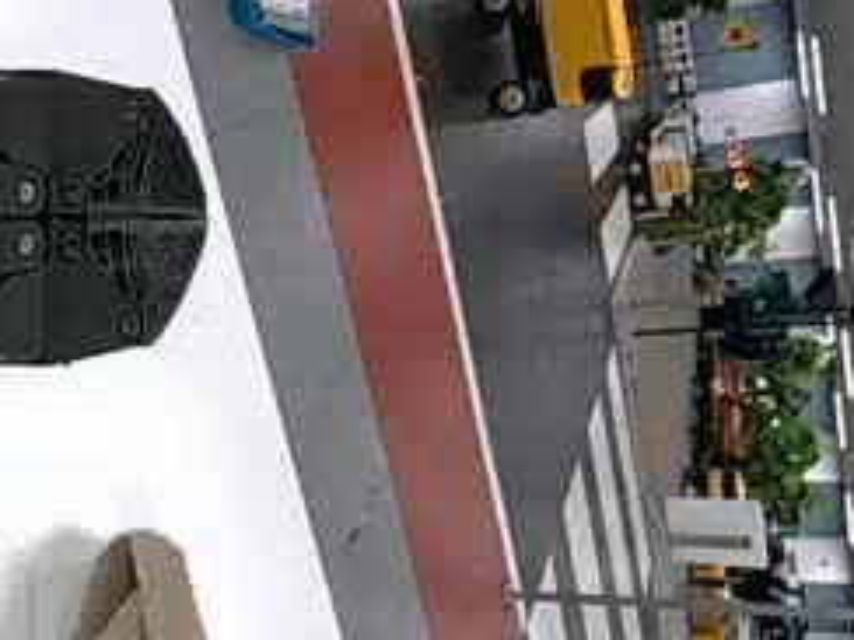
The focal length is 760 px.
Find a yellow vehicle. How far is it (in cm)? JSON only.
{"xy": [565, 15], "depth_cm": 393.9}
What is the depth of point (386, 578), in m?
2.412
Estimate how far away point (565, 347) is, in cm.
500.5
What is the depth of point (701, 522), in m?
7.020
